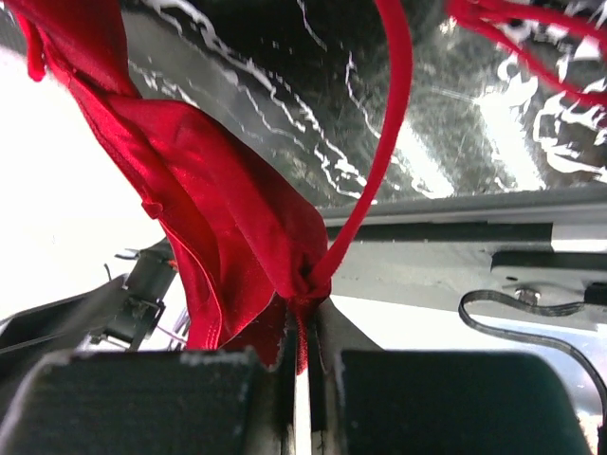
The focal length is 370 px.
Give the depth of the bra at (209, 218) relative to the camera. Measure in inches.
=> The camera is 6.1in from the bra at (209, 218).
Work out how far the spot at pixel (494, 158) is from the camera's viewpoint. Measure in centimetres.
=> About 14.8cm from the camera.
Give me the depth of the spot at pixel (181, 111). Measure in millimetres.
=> 133mm, roughly.
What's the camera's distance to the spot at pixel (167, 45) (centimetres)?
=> That's 15.9cm.
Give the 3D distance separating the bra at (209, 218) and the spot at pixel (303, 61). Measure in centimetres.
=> Somewhere around 7.3cm.
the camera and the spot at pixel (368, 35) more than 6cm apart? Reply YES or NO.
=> YES
